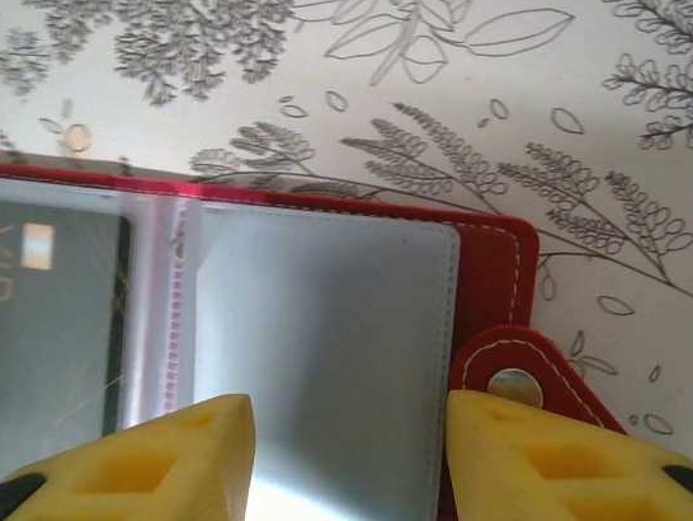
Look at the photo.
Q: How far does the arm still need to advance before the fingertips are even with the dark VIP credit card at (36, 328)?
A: approximately 35 mm
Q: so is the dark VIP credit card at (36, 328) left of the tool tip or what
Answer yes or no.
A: yes
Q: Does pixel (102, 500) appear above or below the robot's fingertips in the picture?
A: below
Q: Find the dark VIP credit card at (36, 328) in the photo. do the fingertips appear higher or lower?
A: lower
